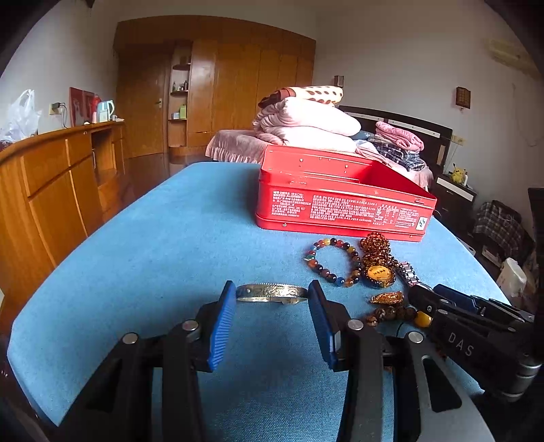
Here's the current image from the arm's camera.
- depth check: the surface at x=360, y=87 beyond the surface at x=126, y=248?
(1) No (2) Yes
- 2
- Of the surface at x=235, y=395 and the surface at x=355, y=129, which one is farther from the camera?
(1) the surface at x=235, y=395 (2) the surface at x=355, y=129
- 2
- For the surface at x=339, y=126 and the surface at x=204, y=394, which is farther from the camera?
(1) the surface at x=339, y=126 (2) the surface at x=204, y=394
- 1
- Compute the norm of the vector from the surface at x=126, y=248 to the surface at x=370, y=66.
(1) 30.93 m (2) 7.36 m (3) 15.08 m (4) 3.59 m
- 4
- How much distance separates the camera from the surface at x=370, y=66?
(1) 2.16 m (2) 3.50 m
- 1
